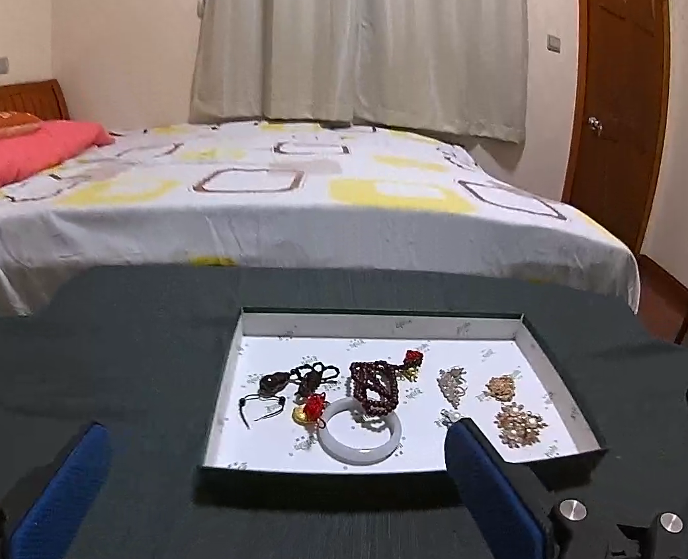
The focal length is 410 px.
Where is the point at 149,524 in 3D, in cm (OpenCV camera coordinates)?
(-12.7, 16.6, 21.6)

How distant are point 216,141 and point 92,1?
52.89 inches

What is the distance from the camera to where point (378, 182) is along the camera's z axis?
82.2cm

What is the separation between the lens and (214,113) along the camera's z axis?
181.1 cm

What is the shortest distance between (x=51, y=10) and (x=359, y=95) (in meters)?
1.80

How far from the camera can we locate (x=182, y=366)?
37.3 centimetres

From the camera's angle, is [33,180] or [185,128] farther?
[185,128]

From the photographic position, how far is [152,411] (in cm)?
31.4

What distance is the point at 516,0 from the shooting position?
1.59 meters

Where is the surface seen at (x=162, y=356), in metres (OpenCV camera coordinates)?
(-0.184, 0.078, 0.382)

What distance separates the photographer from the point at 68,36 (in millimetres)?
1565

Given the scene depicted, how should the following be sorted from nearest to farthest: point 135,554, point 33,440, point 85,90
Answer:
point 135,554 → point 33,440 → point 85,90

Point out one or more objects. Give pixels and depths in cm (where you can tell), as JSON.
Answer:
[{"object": "door", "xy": [617, 102]}, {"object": "red knot charm", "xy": [315, 405], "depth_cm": 32.5}, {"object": "bed", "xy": [252, 194], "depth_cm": 71.2}, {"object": "white bangle", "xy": [361, 438]}, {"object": "cord", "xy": [273, 380]}, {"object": "dark cloth table", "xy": [14, 386], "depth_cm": 30.3}]

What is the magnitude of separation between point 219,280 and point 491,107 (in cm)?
180.4

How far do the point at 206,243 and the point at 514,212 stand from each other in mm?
557

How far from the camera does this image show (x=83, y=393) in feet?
1.04

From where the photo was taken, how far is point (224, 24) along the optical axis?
1.61 m

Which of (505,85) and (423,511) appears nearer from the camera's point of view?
(423,511)
